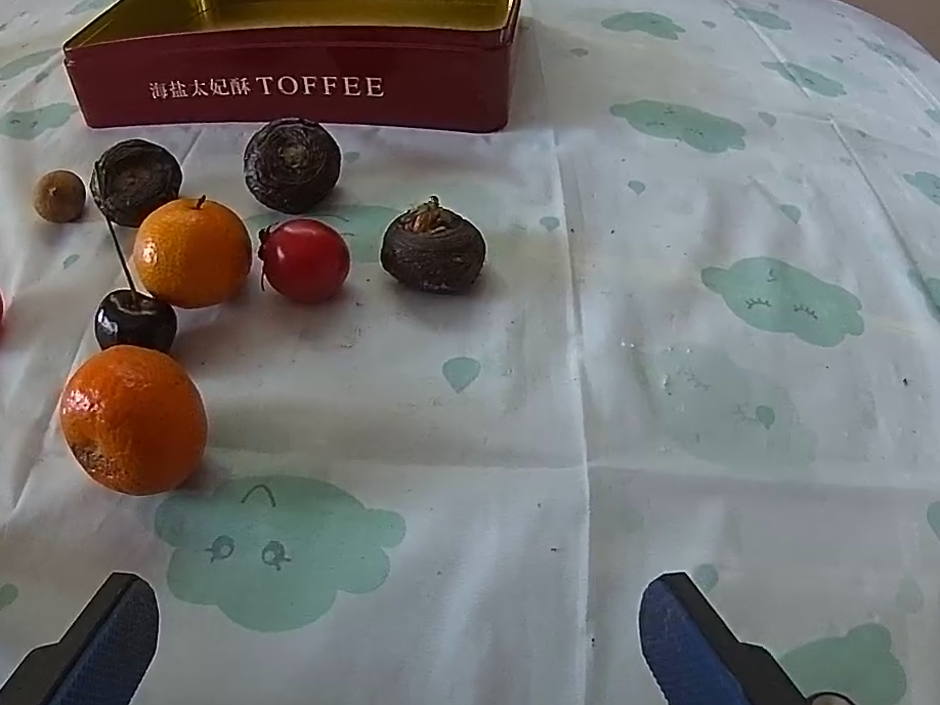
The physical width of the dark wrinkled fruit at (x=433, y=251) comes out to 3 centimeters.
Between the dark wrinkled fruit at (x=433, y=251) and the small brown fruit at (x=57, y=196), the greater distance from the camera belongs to the small brown fruit.
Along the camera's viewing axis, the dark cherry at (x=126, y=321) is 18 centimeters out.
